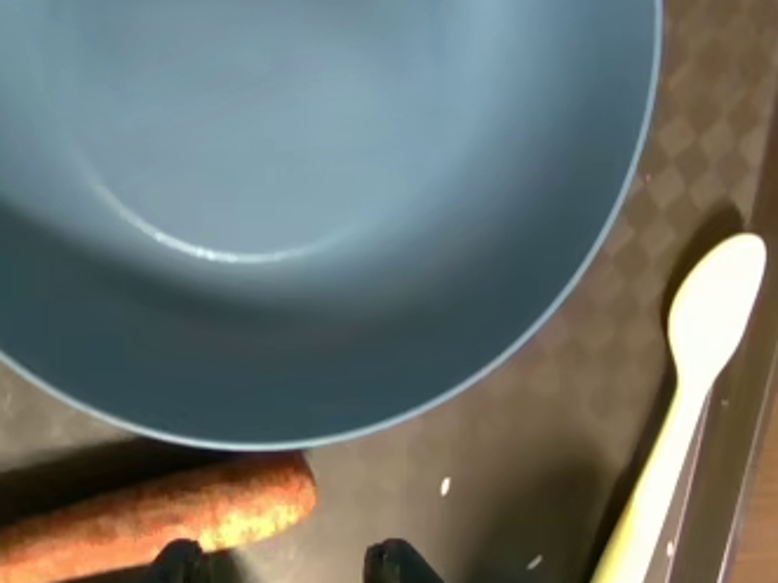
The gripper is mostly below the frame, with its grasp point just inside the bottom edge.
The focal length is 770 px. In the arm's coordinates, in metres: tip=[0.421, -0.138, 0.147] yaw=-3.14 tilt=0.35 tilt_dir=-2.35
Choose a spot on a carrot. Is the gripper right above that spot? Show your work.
Carrot: at (231, 504)
Where the gripper would land: (165, 332)
Error right in the image ≈ 0.018 m
Error up in the image ≈ -0.053 m
Image right, in the arm's axes = (cos(yaw), sin(yaw)) = (cos(-3.14), sin(-3.14)) = (-1.000, -0.002)
Image up, in the arm's axes = (-sin(yaw), cos(yaw)) = (0.002, -1.000)
Move = error right × image right + error up × image up = 0.018 × (-1.000, -0.002) + (-0.053) × (0.002, -1.000) = (-0.018, 0.053) m
Goal = tip + move = (0.421, -0.138) + (-0.018, 0.053) = (0.403, -0.085) m
Length of the move = √((-0.018)² + 0.053²) = 0.056 m
Lined up (within 0.02 m)? 0.056 ≥ 0.02, so no
